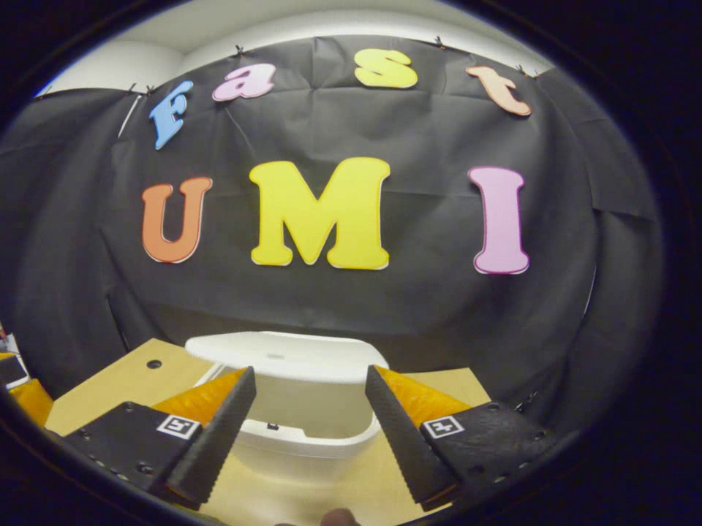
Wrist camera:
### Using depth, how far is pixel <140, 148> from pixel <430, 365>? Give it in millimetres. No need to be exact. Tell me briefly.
Best guess: 1357mm.

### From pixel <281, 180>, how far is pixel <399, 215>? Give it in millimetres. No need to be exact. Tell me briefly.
301mm

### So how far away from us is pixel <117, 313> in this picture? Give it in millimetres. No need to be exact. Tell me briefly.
I'd say 581mm.

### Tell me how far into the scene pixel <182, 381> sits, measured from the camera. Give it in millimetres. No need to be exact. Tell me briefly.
About 430mm from the camera.

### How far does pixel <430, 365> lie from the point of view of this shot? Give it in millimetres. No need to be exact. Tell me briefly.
597mm from the camera.

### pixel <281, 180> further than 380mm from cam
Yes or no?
Yes.

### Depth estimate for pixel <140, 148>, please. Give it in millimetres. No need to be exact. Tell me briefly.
512mm or so.

